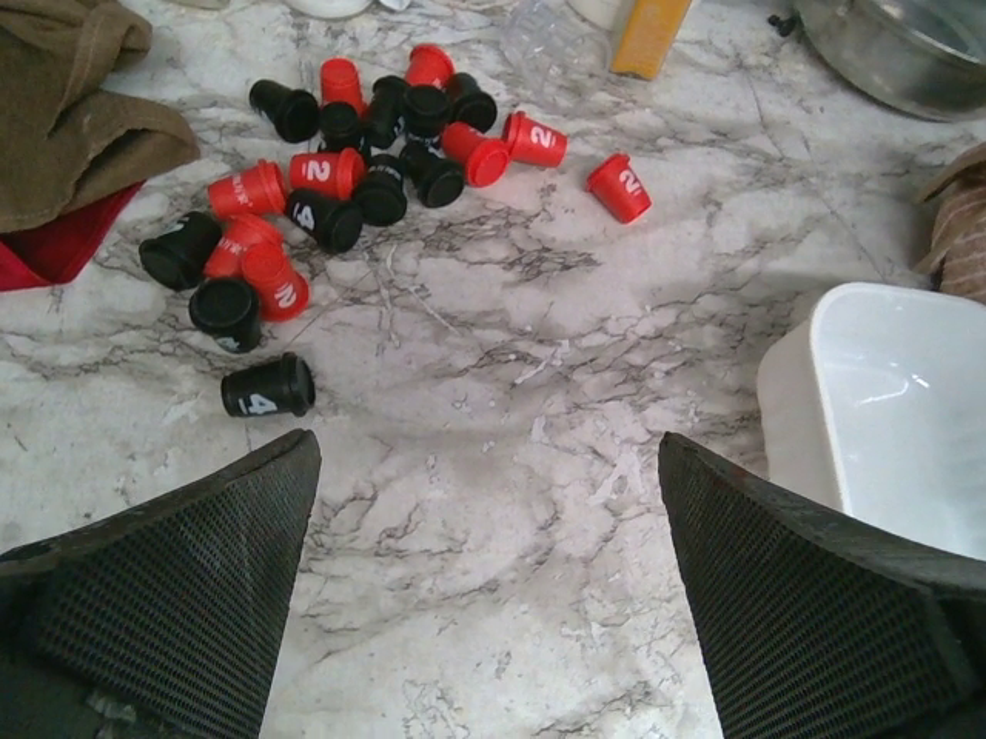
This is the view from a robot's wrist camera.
I want to know the distance between the gripper fingertips and the red cloth @ (46,254). Tell me briefly.
Answer: 340 millimeters, roughly.
Camera view: the brown cloth @ (80,142) left or right of the gripper? Tell me briefly.
Answer: Left, that's it.
Looking at this photo, what's the depth of the brown cloth @ (80,142)? Tell me briefly.
Answer: Around 353 millimeters.
